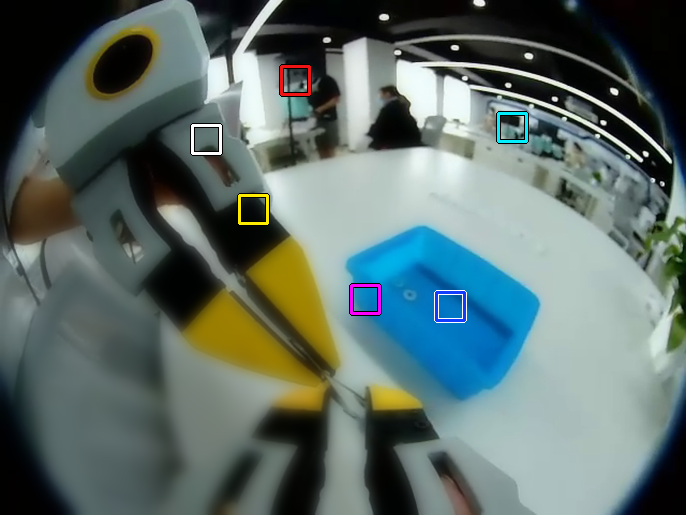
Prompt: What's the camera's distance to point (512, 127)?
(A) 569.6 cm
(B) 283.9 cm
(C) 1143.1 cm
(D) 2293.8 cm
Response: B

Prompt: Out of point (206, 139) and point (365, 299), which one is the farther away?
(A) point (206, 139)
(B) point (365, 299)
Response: B

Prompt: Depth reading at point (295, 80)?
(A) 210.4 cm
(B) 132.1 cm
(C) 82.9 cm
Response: B

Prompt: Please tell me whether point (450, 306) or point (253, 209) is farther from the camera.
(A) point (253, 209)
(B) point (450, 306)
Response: B

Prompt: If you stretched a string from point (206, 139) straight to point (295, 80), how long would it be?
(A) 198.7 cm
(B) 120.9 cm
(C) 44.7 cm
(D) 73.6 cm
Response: A

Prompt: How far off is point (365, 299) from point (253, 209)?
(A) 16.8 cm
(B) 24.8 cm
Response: A

